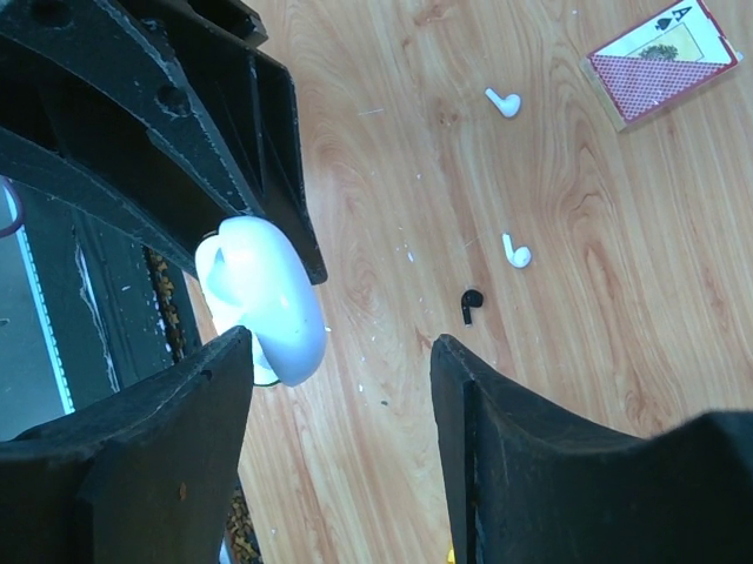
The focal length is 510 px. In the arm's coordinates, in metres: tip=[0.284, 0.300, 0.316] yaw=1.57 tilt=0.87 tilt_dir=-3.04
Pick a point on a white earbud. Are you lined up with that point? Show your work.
White earbud: at (520, 255)
Where the gripper would land if lowered vertically: (340, 339)
Error right in the picture ≈ 0.103 m
Error up in the picture ≈ 0.032 m
Picture right, in the arm's axes = (cos(yaw), sin(yaw)) = (cos(1.57), sin(1.57)) = (0.001, 1.000)
Picture up, in the arm's axes = (-sin(yaw), cos(yaw)) = (-1.000, 0.001)
Move = error right * picture right + error up * picture up = 0.103 * (0.001, 1.000) + 0.032 * (-1.000, 0.001) = (-0.032, 0.103) m
New position = tip + move = (0.284, 0.300) + (-0.032, 0.103) = (0.252, 0.403) m
Length of the move = sqrt((-0.032)^2 + 0.103^2) = 0.108 m
Lined up (within 0.02 m)? 0.108 >= 0.02, so no
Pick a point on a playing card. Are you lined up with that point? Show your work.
Playing card: at (672, 53)
Where the gripper would land if lowered vertically: (340, 339)
Error right in the picture ≈ 0.214 m
Error up in the picture ≈ 0.186 m
Picture right, in the arm's axes = (cos(yaw), sin(yaw)) = (cos(1.57), sin(1.57)) = (0.001, 1.000)
Picture up, in the arm's axes = (-sin(yaw), cos(yaw)) = (-1.000, 0.001)
Move = error right * picture right + error up * picture up = 0.214 * (0.001, 1.000) + 0.186 * (-1.000, 0.001) = (-0.186, 0.214) m
New position = tip + move = (0.284, 0.300) + (-0.186, 0.214) = (0.098, 0.514) m
Length of the move = sqrt((-0.186)^2 + 0.214^2) = 0.284 m
Lined up (within 0.02 m)? 0.284 >= 0.02, so no
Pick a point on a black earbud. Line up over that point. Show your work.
Black earbud: at (471, 300)
Where the gripper would land if lowered vertically: (340, 339)
Error right in the picture ≈ 0.062 m
Error up in the picture ≈ -0.006 m (measured parallel to the ground, though from here the point appears above the landing spot)
Picture right, in the arm's axes = (cos(yaw), sin(yaw)) = (cos(1.57), sin(1.57)) = (0.001, 1.000)
Picture up, in the arm's axes = (-sin(yaw), cos(yaw)) = (-1.000, 0.001)
Move = error right * picture right + error up * picture up = 0.062 * (0.001, 1.000) + (-0.006) * (-1.000, 0.001) = (0.006, 0.062) m
New position = tip + move = (0.284, 0.300) + (0.006, 0.062) = (0.290, 0.362) m
Length of the move = sqrt(0.006^2 + 0.062^2) = 0.062 m
Lined up to begin with (within 0.02 m)? 0.062 >= 0.02, so no
